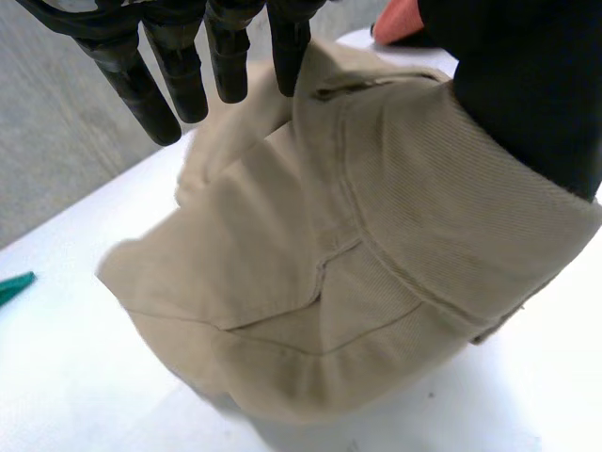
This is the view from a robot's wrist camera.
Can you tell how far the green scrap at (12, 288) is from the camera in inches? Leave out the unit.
17.8

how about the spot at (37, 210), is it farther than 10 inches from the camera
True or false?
true

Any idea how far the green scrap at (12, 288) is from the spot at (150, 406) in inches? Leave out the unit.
12.4

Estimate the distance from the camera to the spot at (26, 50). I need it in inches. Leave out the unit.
22.1

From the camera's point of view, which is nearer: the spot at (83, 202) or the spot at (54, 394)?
spot at (54, 394)

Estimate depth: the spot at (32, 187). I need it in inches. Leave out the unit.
24.4

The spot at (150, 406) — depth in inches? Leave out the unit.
10.4

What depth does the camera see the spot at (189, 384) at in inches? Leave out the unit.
10.4

